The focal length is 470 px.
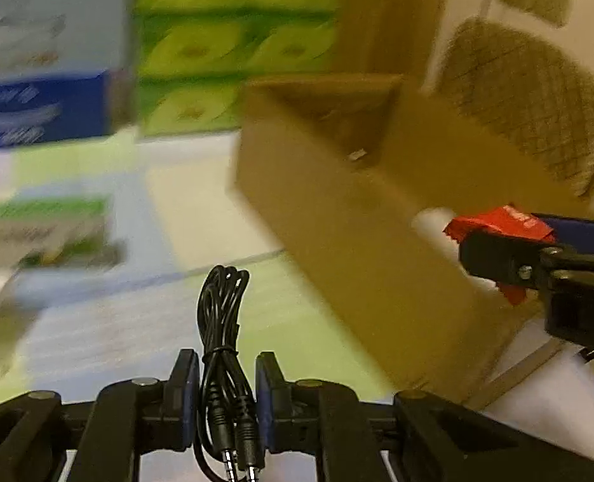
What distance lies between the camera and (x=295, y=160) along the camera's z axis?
400 mm

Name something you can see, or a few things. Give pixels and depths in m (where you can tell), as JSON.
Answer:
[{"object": "pale box", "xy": [12, 32], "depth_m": 0.417}, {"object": "coiled black audio cable", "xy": [225, 343]}, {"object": "woven chair", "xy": [533, 108], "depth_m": 0.813}, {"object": "red packet", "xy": [498, 222], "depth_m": 0.189}, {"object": "cardboard box", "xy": [336, 197], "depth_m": 0.362}, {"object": "blue box", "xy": [21, 117], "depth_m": 0.485}]

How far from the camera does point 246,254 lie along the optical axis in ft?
1.453

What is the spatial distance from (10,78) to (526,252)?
53.7cm

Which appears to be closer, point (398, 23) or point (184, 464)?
point (184, 464)

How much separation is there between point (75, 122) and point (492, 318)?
1.656 ft

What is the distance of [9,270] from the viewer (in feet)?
1.153

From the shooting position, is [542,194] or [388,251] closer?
[388,251]

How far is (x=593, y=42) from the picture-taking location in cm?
72.0

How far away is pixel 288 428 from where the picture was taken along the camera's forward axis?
3.85 inches

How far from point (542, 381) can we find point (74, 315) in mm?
414

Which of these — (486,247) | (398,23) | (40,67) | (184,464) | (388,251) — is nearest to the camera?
(486,247)

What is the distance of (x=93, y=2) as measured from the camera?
44.7 centimetres

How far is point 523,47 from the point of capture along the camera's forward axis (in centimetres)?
80.8

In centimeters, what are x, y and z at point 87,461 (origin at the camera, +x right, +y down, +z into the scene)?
(-3.3, 3.6, 6.5)

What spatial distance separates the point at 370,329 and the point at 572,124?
0.657 m

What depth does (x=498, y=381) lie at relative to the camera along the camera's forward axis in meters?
0.305

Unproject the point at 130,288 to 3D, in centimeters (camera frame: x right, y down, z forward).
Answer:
(-13.9, 4.0, 38.0)
